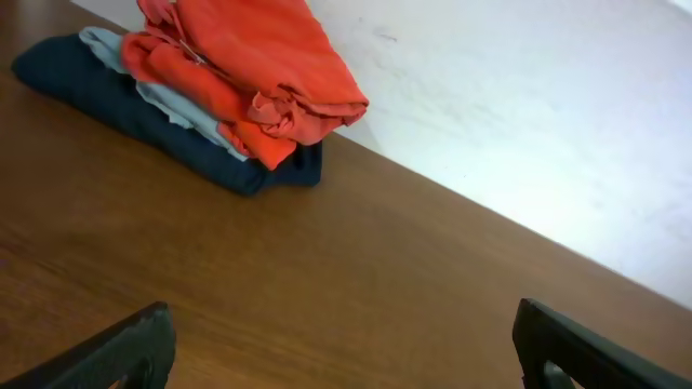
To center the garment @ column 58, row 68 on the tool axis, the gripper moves 28 cm to the left and 3 cm up.
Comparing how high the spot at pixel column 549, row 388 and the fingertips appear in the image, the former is lower.
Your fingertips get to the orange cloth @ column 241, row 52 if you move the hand 9 cm to the left, 5 cm up and 26 cm forward.
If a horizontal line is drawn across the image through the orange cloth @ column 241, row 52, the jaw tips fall below it.
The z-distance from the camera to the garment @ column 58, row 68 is 34 cm.
